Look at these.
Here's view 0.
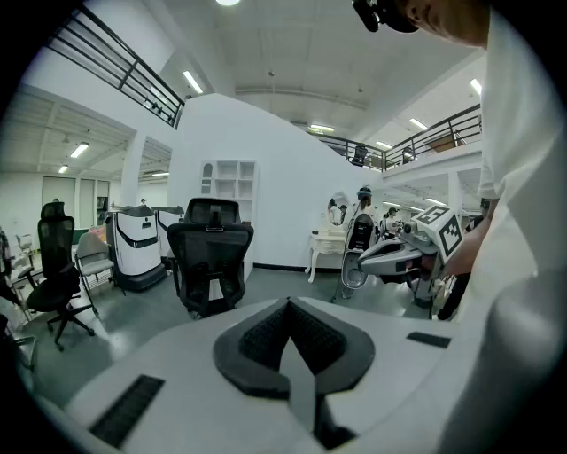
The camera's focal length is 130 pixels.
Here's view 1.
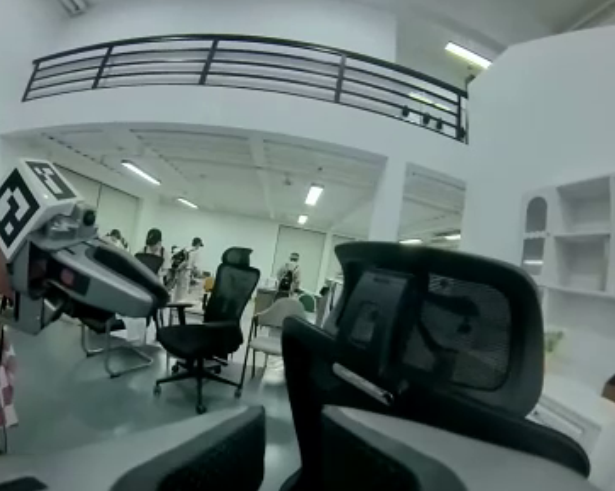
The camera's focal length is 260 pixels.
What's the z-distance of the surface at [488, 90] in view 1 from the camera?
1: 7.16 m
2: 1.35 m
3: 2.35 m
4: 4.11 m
3
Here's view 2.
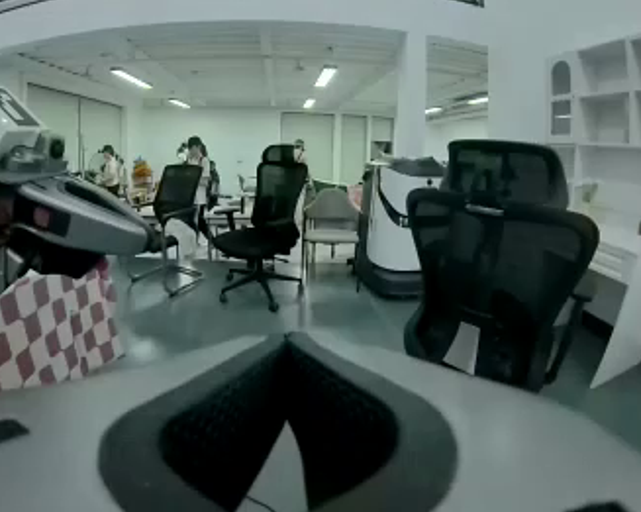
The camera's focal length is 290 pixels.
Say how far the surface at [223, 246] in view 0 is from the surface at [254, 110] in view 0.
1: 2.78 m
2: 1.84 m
1
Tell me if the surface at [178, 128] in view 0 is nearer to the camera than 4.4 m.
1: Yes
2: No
1
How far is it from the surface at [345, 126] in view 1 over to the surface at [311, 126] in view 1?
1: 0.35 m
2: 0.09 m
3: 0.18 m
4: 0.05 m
1
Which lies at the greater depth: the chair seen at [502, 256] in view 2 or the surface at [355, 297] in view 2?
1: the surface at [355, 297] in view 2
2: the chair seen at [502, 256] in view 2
1
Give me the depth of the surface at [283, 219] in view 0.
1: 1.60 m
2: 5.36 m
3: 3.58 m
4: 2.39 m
4
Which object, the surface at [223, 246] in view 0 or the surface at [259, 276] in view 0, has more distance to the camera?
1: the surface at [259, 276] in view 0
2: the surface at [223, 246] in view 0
1
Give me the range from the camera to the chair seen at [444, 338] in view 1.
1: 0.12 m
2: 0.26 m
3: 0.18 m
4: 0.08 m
2
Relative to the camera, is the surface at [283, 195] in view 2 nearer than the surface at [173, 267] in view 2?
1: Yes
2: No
1
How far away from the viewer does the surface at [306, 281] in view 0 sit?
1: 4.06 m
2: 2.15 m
2
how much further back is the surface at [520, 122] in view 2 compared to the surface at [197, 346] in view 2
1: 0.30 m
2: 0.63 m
2
